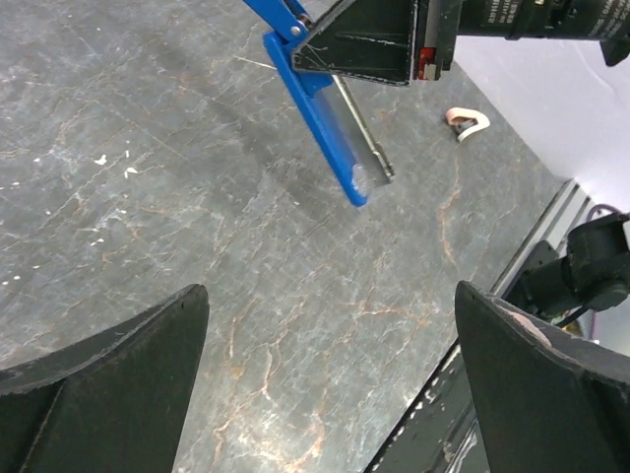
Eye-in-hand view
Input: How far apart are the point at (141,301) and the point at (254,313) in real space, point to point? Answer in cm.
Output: Somewhere around 9cm.
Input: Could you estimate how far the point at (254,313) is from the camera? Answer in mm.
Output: Looks like 376mm.
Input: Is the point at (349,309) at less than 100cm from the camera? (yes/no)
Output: Yes.
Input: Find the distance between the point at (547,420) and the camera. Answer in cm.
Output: 8cm from the camera.
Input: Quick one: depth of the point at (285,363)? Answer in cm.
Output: Maybe 37cm.
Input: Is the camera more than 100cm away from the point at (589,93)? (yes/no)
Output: No.
